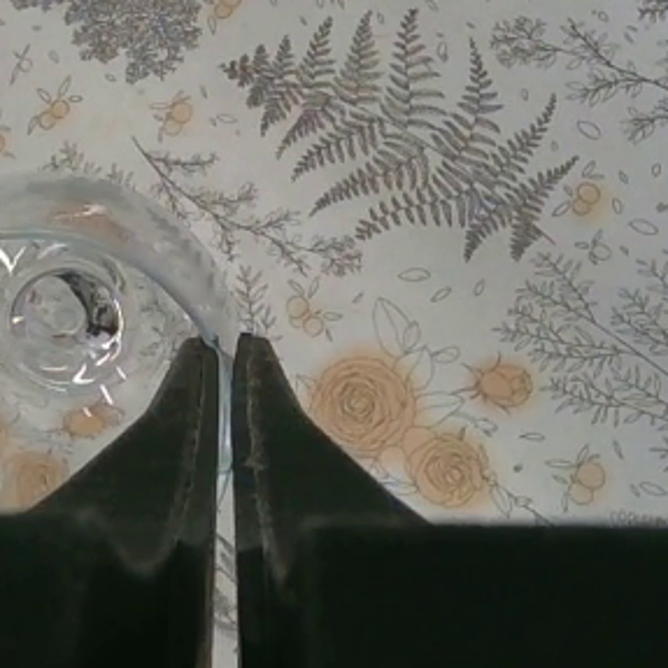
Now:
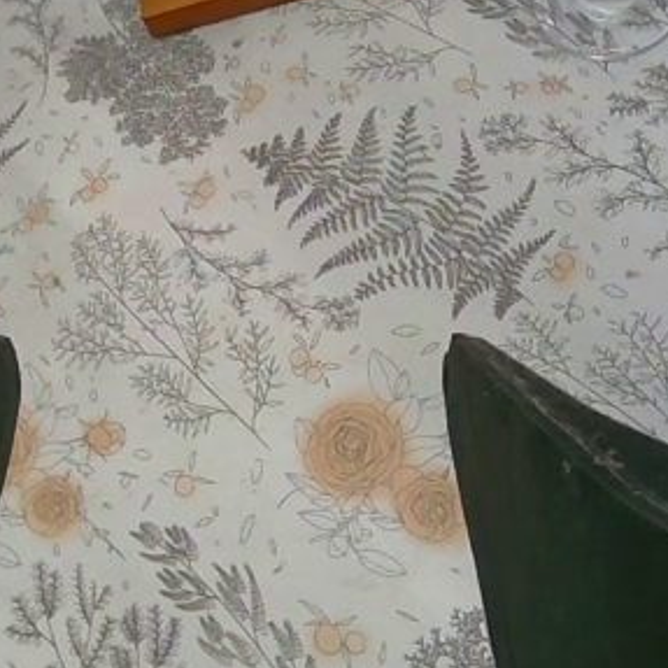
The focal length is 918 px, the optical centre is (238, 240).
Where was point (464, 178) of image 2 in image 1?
[474, 95]
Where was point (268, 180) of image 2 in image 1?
[252, 101]
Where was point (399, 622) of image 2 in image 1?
hidden
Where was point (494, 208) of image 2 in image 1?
[509, 131]
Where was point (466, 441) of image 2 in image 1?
on the gripper
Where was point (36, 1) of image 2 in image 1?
out of view
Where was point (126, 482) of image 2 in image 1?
hidden
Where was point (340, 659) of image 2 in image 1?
hidden
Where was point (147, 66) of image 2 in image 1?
out of view
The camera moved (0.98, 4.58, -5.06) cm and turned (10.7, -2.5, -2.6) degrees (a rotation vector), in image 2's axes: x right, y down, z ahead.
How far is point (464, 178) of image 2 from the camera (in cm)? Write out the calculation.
Match in image 1: (474, 95)
Lens distortion: small
Without the rotation = (474, 95) rotated by (-10.7, 2.5, 2.6) degrees = (517, 279)
Shift in y = 279 − 178 = 101 px
Pixels from centre = 279 − 240 = 39 px
Depth = (focal length × move down − pixels from centre × move ahead) / shift = (918 × 4.58 − 39 × (-5.06)) / 101 = (4204.44 − (-197.34)) / 101 = 4401.78 / 101 = 43.6 cm
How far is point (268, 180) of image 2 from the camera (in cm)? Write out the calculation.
Match in image 1: (252, 101)
Lens distortion: small
Without the rotation = (252, 101) rotated by (-10.7, 2.5, 2.6) degrees = (294, 275)
Shift in y = 275 − 180 = 95 px
Pixels from centre = 275 − 240 = 35 px
Depth = (focal length × move down − pixels from centre × move ahead) / shift = (918 × 4.58 − 35 × (-5.06)) / 95 = (4204.44 − (-177.1)) / 95 = 4381.54 / 95 = 46.1 cm
